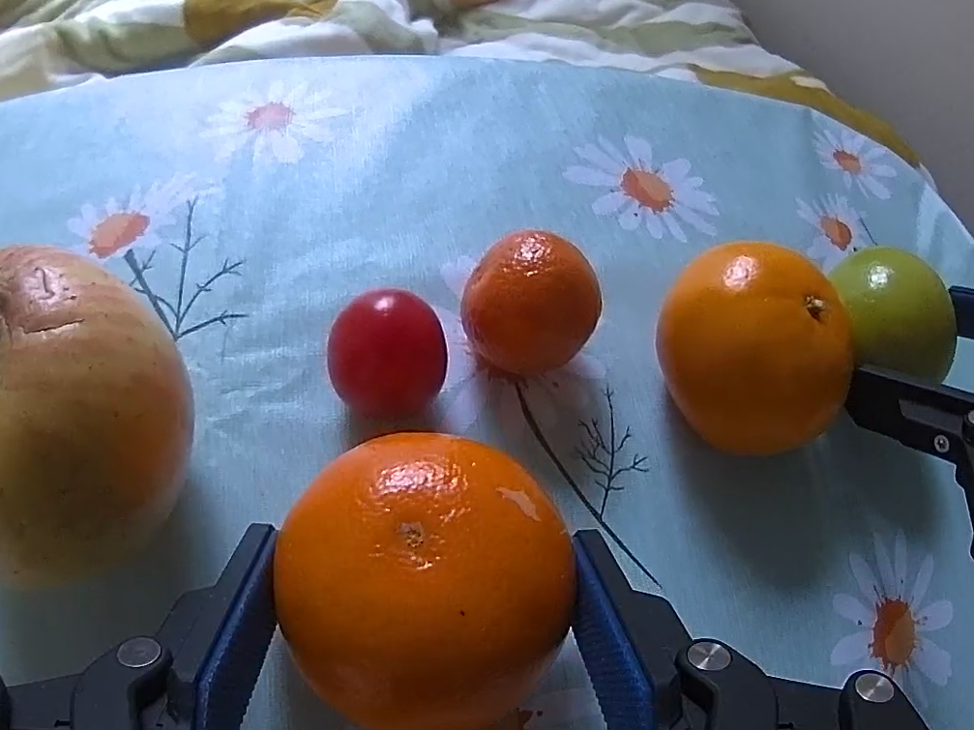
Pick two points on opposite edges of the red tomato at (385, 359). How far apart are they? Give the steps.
Physical span ≈ 2.8 cm
Endpoints: (327, 365), (448, 353)
Apparent span = sqrt((448 - 327)^2 + (365 - 353)^2) = 122 px
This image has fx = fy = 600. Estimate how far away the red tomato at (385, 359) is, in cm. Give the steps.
Depth = focal length * physical span / apparent span = 600 * 2.8 / 122 = 13.8 cm
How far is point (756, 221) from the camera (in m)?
0.206
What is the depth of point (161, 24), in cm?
50.6
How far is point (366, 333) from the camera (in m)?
0.133
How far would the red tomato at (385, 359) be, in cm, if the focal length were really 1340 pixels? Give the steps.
Depth = focal length * physical span / apparent span = 1340 * 2.8 / 122 = 30.8 cm
